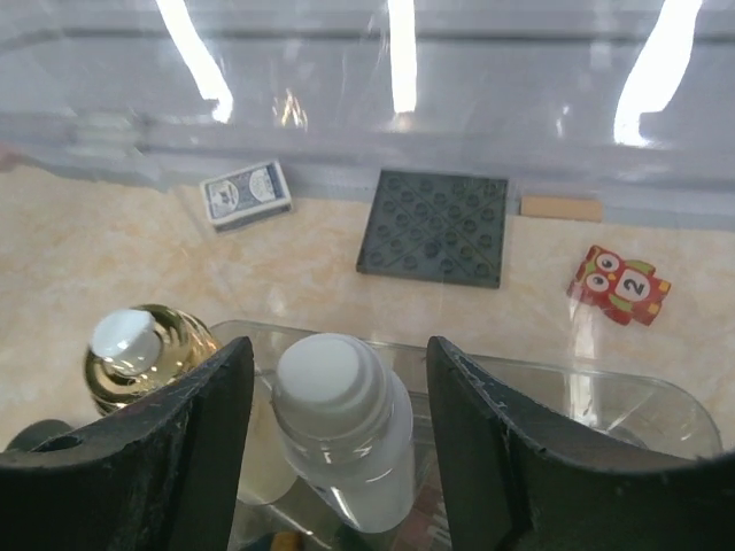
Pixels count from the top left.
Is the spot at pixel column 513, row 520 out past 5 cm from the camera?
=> Yes
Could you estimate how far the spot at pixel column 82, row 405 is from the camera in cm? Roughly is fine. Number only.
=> 42
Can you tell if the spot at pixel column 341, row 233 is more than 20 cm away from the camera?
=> Yes
